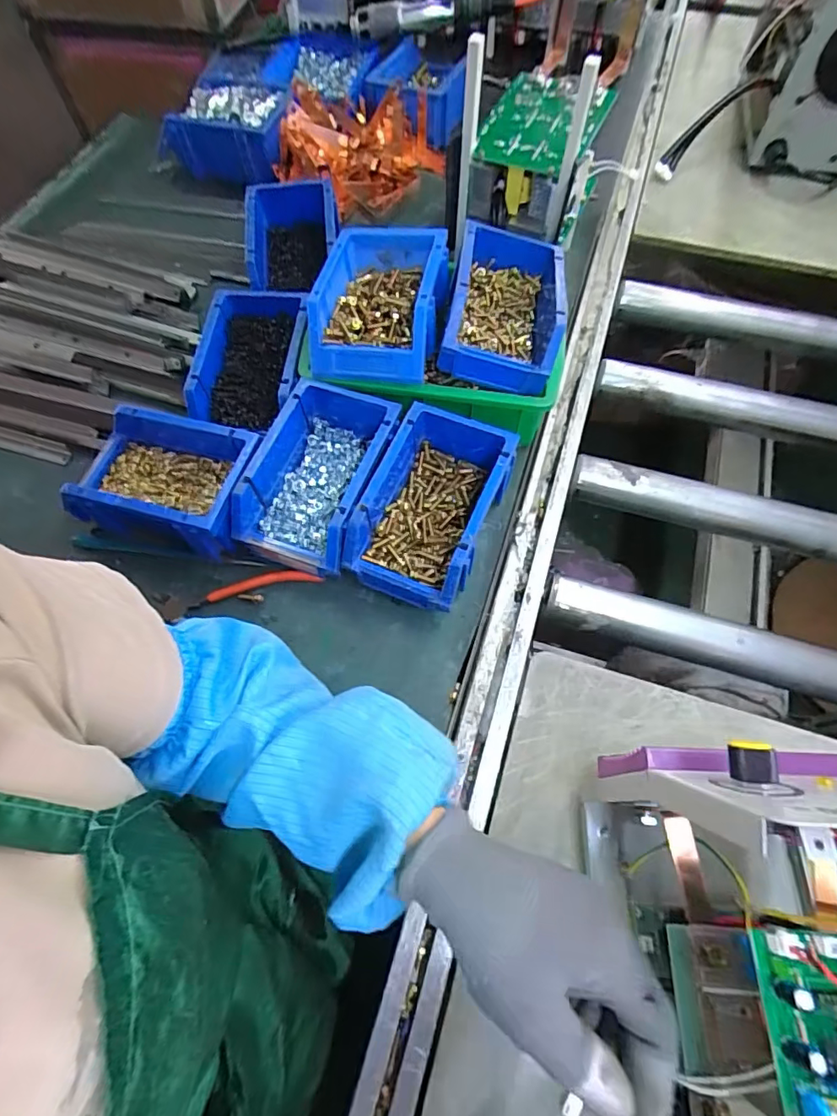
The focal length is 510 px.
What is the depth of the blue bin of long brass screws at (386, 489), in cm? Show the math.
Edges: (464, 417), (390, 597)
True size ≈ 17.2 cm
Size in pixels = √((464 − 390)² + (597 − 417)²) = 195 px
Depth = focal length × true size / size in pixels = 510 × 17.2 / 195 = 45.0 cm
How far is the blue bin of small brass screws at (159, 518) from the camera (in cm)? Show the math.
Edges: (61, 489), (230, 534)
True size ≈ 15.8 cm
Size in pixels = √((230 − 61)² + (534 − 489)²) = 175 px
Depth = focal length × true size / size in pixels = 510 × 15.8 / 175 = 46.0 cm
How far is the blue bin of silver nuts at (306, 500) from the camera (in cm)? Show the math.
Edges: (342, 389), (274, 560)
True size ≈ 16.8 cm
Size in pixels = √((342 − 274)² + (560 − 389)²) = 184 px
Depth = focal length × true size / size in pixels = 510 × 16.8 / 184 = 46.6 cm
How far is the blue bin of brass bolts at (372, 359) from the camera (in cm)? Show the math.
Edges: (376, 227), (376, 382)
True size ≈ 14.3 cm
Size in pixels = 382 − 227 = 155 px
Depth = focal length × true size / size in pixels = 510 × 14.3 / 155 = 47.1 cm
